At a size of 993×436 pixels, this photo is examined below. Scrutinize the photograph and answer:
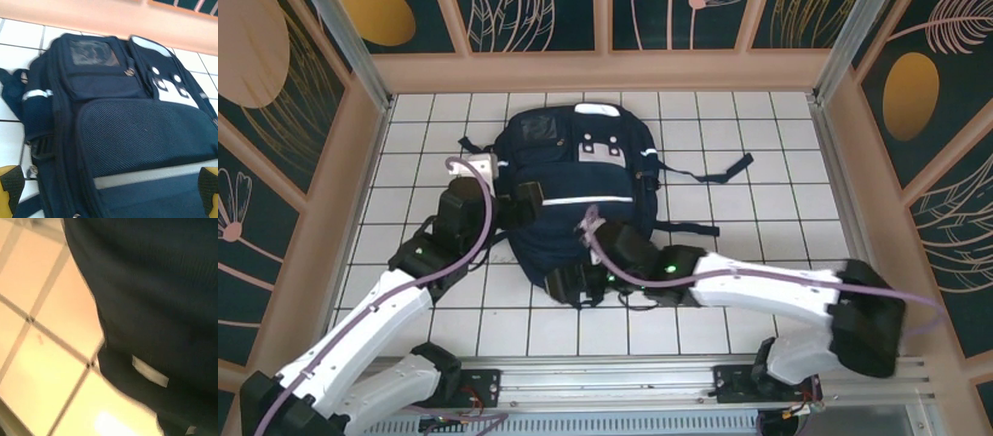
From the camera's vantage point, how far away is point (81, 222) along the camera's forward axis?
0.149 m

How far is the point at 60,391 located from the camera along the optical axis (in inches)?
10.40

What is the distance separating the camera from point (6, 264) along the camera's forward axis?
34.6 cm

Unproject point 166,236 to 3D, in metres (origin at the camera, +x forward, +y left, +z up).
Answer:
(0.122, -0.025, 0.040)

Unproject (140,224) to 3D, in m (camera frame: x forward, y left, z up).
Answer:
(0.127, -0.014, 0.047)

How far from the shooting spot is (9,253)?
348 mm

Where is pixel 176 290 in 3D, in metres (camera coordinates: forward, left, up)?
(0.124, -0.030, 0.016)

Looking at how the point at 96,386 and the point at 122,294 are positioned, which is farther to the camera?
the point at 96,386

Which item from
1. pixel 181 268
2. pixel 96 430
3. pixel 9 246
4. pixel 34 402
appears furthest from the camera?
pixel 9 246

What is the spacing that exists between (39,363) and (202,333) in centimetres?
20.1

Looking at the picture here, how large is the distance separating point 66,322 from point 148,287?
6.37 inches

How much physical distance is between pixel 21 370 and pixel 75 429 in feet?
0.318

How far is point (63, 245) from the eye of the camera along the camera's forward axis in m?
0.305

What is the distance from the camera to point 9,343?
12.28 inches

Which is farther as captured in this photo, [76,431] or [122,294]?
[76,431]

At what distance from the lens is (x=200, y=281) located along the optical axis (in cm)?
11.9

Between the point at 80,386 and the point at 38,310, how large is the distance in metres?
0.105

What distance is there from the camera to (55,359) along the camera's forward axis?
27.5 centimetres

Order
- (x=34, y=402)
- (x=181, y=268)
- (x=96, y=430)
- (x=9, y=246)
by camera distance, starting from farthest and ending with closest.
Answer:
(x=9, y=246) > (x=34, y=402) > (x=96, y=430) > (x=181, y=268)

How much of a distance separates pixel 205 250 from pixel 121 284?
4.1cm

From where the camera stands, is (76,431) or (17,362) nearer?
(76,431)

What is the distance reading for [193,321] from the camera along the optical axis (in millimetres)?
127
